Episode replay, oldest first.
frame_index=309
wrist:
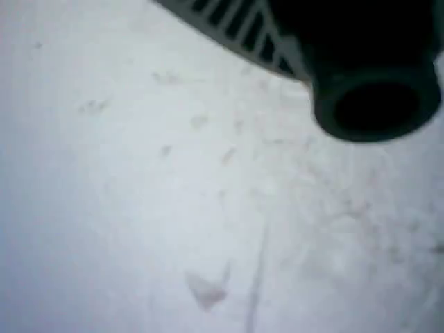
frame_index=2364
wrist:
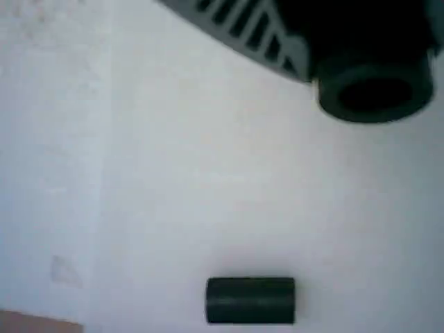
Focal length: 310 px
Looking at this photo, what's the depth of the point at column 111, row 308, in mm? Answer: 200 millimeters
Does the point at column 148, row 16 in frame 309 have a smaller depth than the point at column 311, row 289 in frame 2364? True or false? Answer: True
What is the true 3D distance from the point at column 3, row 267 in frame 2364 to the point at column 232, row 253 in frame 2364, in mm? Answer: 153 millimeters
